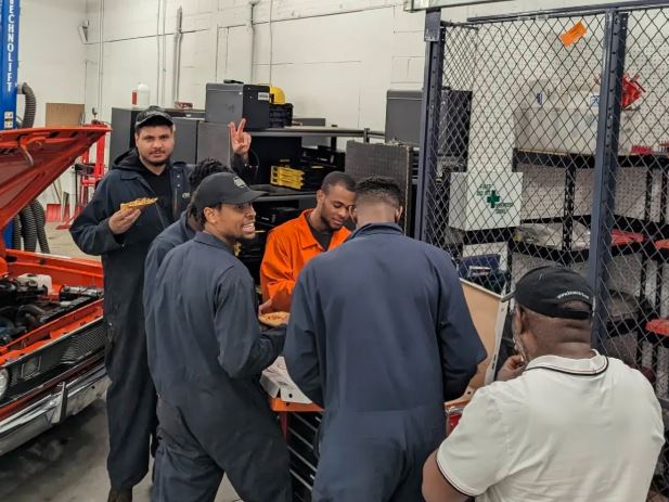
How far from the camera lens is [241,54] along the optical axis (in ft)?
31.4

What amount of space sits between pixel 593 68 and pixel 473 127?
1.10 m

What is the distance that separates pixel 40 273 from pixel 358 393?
3429 millimetres

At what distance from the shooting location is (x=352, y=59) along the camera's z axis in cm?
781

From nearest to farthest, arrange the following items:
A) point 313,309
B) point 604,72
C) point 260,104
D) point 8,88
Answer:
1. point 313,309
2. point 604,72
3. point 260,104
4. point 8,88

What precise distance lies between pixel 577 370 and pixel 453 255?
7.80 feet

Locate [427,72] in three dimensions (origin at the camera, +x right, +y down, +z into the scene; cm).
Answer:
(48, -91, 375)

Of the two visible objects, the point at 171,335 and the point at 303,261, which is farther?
the point at 303,261

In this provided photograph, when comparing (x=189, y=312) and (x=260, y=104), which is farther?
(x=260, y=104)

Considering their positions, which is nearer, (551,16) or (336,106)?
(551,16)

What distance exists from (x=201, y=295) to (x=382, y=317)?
729 millimetres

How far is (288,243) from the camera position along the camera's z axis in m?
4.20

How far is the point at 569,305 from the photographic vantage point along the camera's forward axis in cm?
179

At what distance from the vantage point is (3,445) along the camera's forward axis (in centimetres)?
355

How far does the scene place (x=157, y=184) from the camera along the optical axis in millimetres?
4001

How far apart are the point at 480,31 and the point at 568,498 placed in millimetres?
4136

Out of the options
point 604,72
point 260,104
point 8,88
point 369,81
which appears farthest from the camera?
point 369,81

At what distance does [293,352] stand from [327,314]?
0.21 m

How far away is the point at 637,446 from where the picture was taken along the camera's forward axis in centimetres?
173

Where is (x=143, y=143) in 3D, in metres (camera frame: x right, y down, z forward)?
(-1.01, -0.57, 3.88)

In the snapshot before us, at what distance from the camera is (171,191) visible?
13.2 ft

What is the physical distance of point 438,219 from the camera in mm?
4014

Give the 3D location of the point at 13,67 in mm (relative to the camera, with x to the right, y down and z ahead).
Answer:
(-2817, -1608, 6407)
